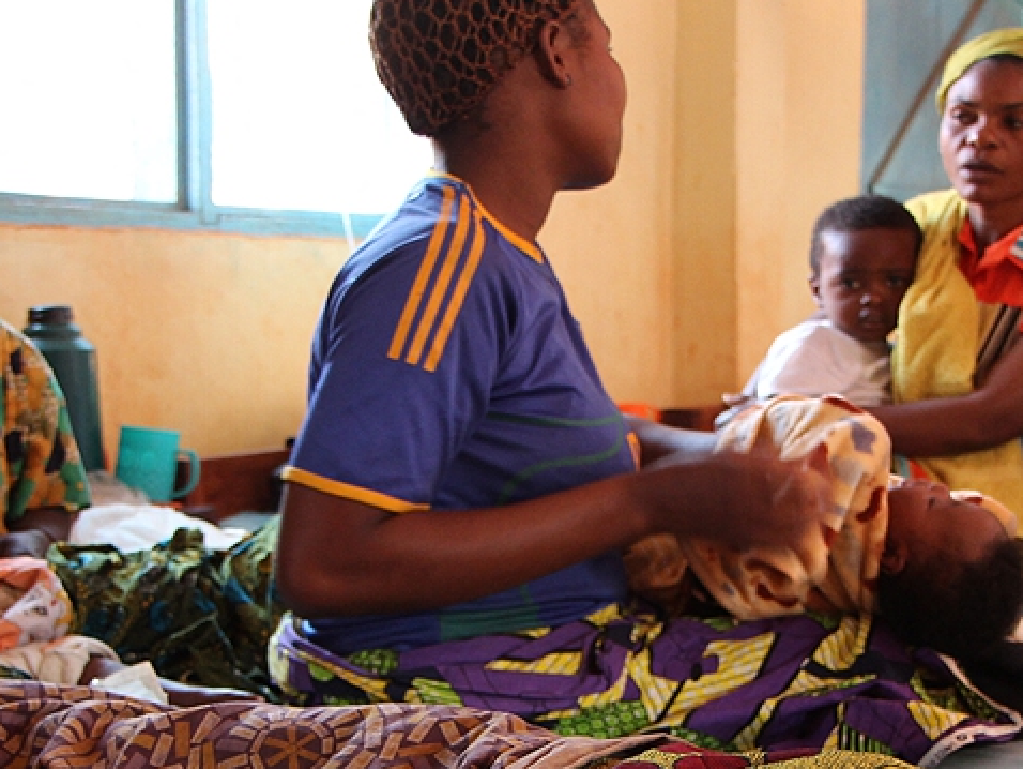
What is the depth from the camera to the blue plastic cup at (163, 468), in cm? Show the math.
Opposite edges: (115, 465), (201, 465)
True size across the line of sight ≈ 18.5 cm
Apparent size = 201 - 115 = 86 px
Focal length ≈ 1630 px
Depth = focal length × true size / apparent size = 1630 × 18.5 / 86 = 350.6 cm
